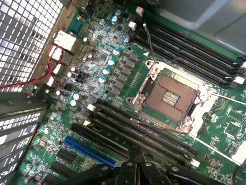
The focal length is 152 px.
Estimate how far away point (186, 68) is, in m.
0.199
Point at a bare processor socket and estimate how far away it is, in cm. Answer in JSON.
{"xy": [169, 96], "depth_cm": 20.4}
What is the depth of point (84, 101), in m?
0.211
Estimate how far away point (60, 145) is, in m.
0.214
